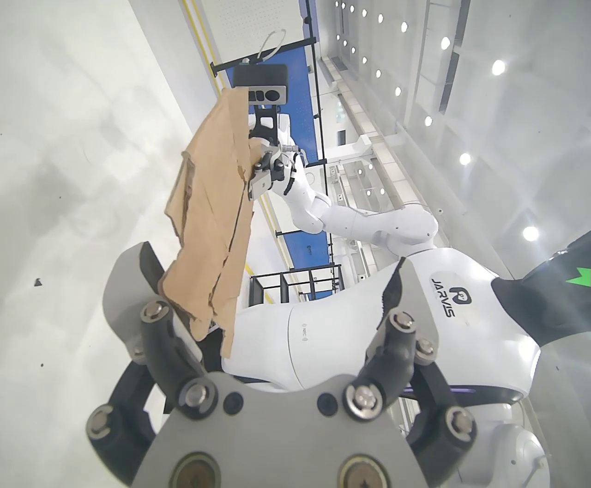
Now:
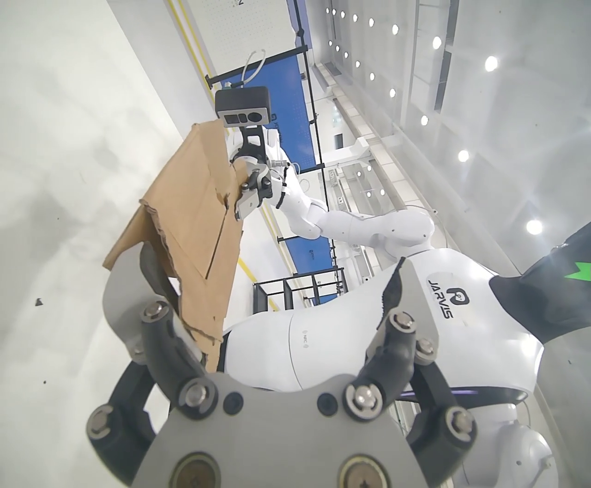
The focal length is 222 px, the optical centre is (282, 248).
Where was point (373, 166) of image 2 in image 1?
[374, 165]
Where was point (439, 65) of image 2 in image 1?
[446, 66]
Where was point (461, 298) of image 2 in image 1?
[464, 298]
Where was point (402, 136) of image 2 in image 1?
[405, 135]
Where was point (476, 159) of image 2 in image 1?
[477, 163]
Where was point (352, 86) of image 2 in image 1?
[358, 82]
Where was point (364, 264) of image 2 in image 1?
[361, 262]
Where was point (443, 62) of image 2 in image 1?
[450, 63]
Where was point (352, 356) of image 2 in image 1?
[352, 355]
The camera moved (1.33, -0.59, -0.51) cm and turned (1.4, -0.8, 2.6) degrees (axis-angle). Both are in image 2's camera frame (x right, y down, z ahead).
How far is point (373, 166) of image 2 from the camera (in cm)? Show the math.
Match in image 1: (374, 165)
Lens distortion: small
Corrected for the turn = (374, 165) rotated by (-1.4, 0.8, -2.6) degrees = (373, 167)
Shift in y = 167 - 166 = 1 px, too small to triangulate
Depth by eye ≈ 601.4 cm
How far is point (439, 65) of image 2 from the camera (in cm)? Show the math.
Match in image 1: (446, 66)
Lens distortion: too large to triangulate
Depth by eye ≈ 367.8 cm
